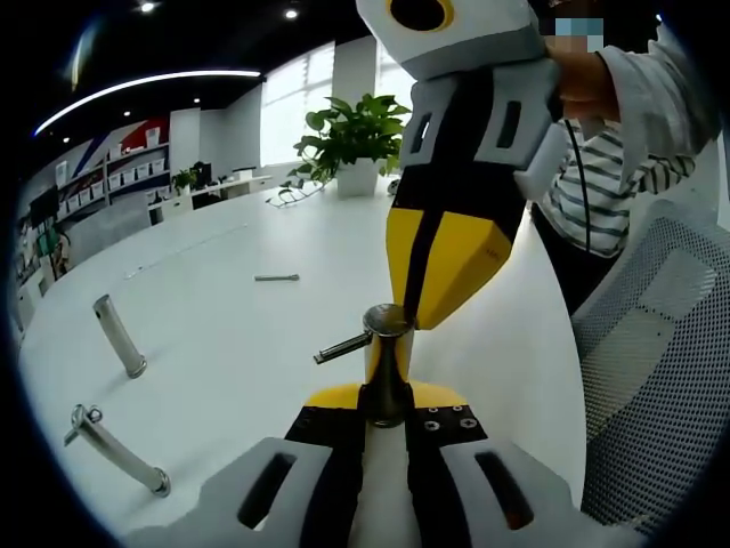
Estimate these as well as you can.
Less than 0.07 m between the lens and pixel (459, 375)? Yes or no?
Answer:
No.
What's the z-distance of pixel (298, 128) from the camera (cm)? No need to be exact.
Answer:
Close to 290 cm.
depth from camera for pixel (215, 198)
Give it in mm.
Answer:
Depth: 2943 mm.
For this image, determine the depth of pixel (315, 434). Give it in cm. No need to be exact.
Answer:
Somewhere near 6 cm.
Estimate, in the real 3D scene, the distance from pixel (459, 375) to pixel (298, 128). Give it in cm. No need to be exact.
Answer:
I get 380 cm.
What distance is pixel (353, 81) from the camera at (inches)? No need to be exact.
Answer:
Somewhere near 85 in.
